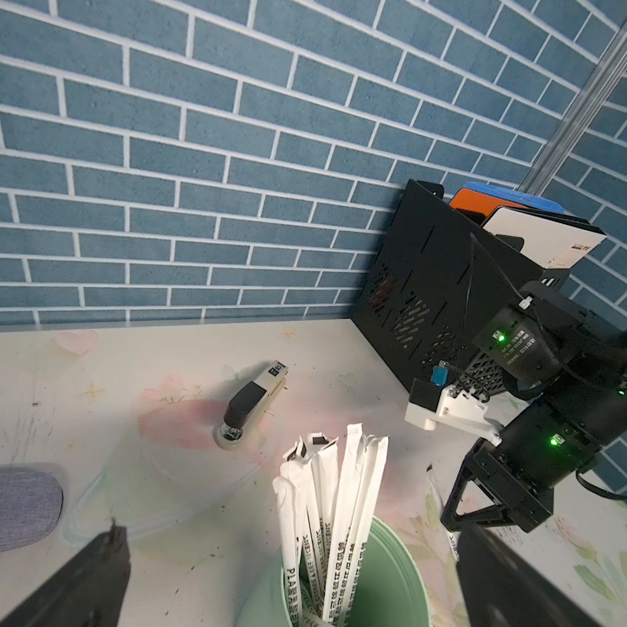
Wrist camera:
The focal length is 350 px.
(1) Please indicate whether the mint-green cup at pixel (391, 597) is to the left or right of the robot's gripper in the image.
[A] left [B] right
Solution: [B] right
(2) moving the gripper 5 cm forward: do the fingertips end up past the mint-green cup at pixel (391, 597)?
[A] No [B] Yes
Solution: [A] No
